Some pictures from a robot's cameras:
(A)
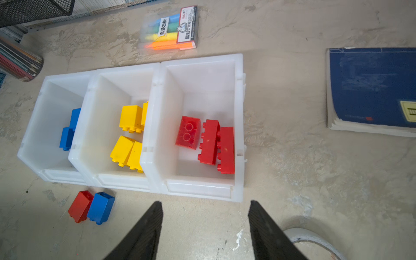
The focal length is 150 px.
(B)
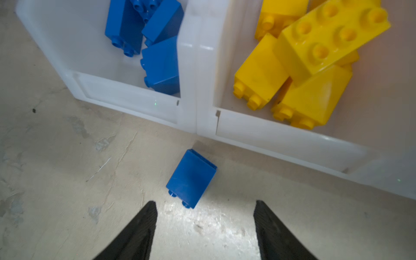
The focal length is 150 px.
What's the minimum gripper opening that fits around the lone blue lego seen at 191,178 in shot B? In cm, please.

3.2

